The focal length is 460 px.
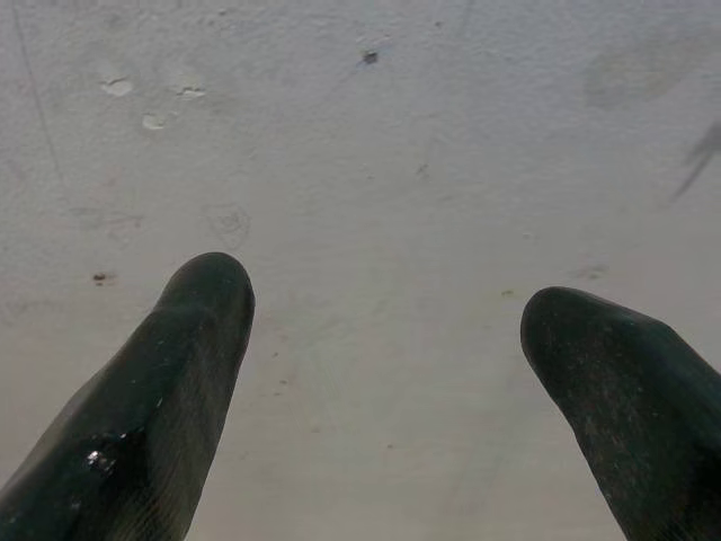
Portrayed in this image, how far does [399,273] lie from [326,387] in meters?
0.148

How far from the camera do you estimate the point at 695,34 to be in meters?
0.277

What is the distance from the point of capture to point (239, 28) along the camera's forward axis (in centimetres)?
25.4

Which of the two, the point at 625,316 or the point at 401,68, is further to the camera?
the point at 401,68

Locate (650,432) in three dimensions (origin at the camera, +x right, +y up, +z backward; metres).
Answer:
(0.042, -0.024, -0.066)

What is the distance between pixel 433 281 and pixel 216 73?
0.714 ft

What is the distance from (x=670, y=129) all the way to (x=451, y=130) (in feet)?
0.506

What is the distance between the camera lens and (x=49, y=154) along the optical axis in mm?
286

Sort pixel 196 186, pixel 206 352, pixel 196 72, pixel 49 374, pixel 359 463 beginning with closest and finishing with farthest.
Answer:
pixel 206 352
pixel 196 72
pixel 196 186
pixel 49 374
pixel 359 463

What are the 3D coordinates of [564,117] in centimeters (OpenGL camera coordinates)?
(13.4, 9.7, -30.1)

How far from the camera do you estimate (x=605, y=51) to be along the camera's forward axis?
0.912 ft

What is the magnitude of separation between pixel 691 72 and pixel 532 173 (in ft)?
0.364

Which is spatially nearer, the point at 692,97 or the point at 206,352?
the point at 206,352

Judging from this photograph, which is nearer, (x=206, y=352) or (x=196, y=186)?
(x=206, y=352)

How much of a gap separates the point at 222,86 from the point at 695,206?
1.168 feet

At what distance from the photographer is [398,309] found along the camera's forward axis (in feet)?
1.280

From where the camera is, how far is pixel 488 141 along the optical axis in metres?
0.306

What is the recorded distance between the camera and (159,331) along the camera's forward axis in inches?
2.76

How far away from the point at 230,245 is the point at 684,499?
31.3cm

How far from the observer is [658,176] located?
0.333 m

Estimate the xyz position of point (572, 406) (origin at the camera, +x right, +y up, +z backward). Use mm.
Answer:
(40, -26, -85)

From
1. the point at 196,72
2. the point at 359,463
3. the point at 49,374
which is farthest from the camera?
the point at 359,463

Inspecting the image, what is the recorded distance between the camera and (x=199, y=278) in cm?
8.9
